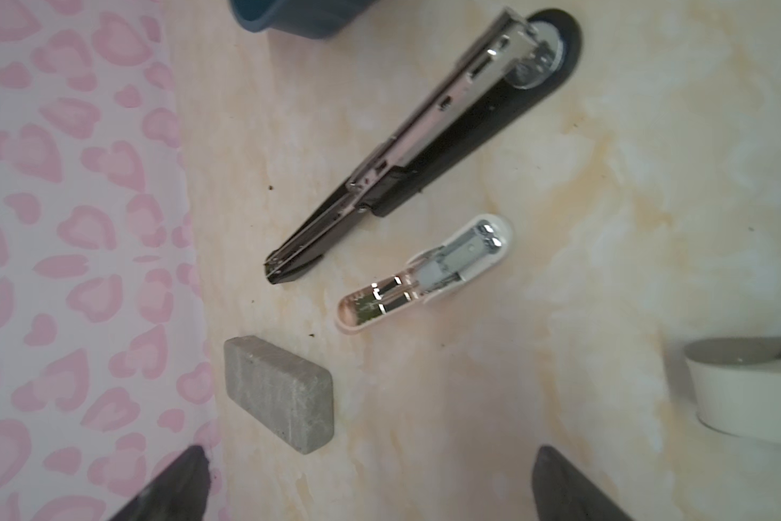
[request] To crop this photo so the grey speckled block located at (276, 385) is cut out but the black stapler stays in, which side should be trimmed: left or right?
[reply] left
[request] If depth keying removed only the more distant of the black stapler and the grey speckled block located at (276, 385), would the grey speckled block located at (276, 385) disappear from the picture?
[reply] yes
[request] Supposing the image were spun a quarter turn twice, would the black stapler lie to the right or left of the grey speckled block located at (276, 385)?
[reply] left
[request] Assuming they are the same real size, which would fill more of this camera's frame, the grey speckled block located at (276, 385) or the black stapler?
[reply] the black stapler
